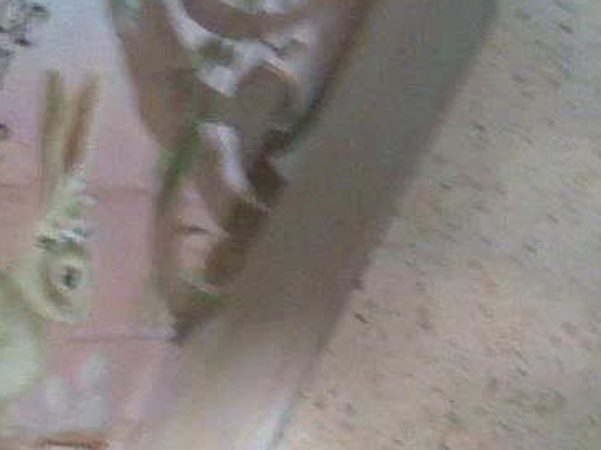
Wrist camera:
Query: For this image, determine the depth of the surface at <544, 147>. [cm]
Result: 18.1 centimeters
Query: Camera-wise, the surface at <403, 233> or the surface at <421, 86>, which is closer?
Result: the surface at <421, 86>
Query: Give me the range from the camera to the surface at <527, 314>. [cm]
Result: 17.8 centimeters
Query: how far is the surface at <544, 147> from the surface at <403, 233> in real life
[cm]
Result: 4.9 centimeters
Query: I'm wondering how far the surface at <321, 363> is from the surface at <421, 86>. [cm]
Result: 9.2 centimeters
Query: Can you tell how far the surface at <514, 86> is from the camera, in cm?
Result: 18.8 centimeters
